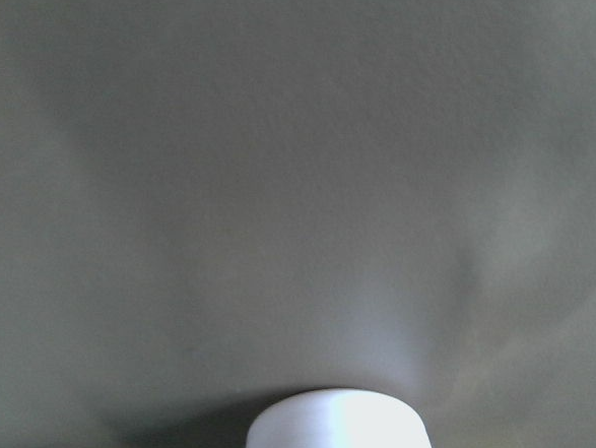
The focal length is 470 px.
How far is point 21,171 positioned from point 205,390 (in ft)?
0.277

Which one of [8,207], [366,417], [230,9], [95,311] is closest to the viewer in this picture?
[230,9]

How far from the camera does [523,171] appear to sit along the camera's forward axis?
8.1cm

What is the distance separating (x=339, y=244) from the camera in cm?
9.3

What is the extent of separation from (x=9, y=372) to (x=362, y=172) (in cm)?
11.0

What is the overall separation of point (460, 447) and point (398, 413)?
53 mm

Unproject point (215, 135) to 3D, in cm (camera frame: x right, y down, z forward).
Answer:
(-1.3, -1.4, 7.4)

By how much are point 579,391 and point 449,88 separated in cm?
12.2

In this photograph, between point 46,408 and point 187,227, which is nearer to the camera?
point 187,227

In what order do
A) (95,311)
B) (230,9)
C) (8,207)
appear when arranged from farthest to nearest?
(95,311) > (8,207) > (230,9)

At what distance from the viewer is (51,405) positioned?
140 millimetres

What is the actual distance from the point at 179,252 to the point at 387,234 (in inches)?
1.62

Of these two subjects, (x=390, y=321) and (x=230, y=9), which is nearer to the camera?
(x=230, y=9)

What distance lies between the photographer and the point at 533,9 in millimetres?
61

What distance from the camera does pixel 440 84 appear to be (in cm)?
6.9

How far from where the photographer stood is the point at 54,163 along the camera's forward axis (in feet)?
0.251

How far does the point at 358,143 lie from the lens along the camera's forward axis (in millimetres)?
76

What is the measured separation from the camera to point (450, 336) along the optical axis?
0.119 m

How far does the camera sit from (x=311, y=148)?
7.6cm

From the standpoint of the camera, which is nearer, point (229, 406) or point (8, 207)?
point (8, 207)

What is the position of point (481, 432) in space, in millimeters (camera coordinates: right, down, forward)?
(64, 72, 164)

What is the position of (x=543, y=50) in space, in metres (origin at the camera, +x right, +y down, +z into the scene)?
(0.034, -0.024, 0.065)

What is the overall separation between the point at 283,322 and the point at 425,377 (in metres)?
0.050
